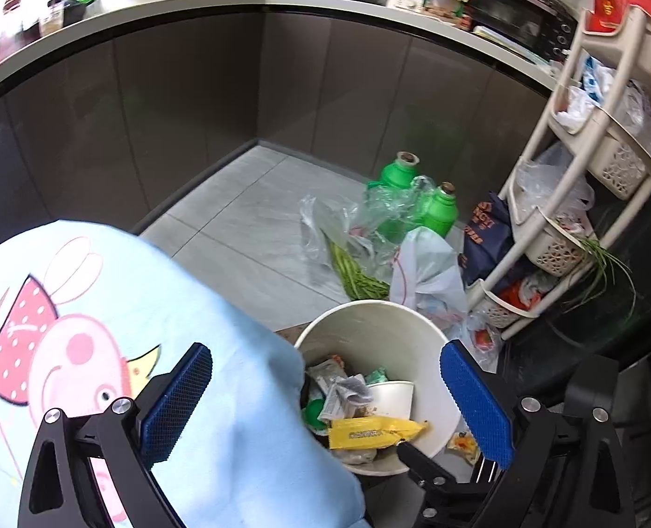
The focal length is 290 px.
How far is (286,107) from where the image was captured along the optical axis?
3.793ft

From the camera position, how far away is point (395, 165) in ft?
2.736

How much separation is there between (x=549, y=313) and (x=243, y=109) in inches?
56.22

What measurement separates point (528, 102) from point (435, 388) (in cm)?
98.2

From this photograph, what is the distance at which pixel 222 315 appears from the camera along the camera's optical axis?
0.626 feet

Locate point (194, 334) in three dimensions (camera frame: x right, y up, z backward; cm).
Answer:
(-8.8, -4.7, -17.5)

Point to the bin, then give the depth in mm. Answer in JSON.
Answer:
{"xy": [382, 328], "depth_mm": 362}

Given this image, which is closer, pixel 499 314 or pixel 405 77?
pixel 499 314

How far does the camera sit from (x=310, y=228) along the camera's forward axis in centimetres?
78.4

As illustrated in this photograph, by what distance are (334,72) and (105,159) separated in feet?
2.892

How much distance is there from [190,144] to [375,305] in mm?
999

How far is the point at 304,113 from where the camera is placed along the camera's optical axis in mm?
1144

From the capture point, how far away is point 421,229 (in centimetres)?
75.4

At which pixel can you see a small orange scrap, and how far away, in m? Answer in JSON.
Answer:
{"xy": [462, 444], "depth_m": 0.613}

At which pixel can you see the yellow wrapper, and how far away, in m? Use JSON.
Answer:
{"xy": [373, 433], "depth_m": 0.286}

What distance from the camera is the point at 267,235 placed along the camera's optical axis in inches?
39.79

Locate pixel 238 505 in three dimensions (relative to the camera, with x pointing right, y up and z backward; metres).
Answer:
(-0.050, -0.135, -0.113)

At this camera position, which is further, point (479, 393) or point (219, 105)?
point (219, 105)

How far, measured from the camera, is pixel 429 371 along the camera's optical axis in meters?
0.338

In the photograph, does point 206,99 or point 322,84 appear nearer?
point 206,99
